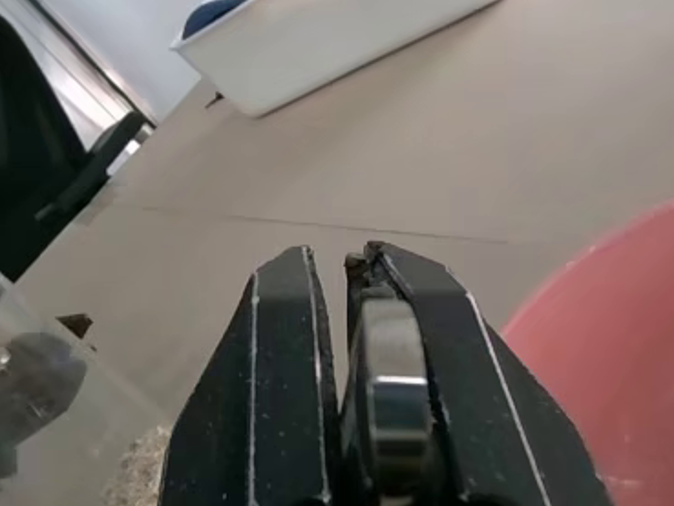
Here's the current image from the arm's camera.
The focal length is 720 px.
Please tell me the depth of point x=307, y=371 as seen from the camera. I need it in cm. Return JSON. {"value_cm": 6.8}
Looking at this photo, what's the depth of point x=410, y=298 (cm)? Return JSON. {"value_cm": 7.9}
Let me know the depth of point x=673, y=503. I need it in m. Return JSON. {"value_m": 0.183}
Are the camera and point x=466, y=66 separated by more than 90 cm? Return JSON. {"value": false}
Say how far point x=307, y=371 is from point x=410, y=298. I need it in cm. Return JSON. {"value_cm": 1.7}
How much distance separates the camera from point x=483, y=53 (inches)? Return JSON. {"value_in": 17.1}
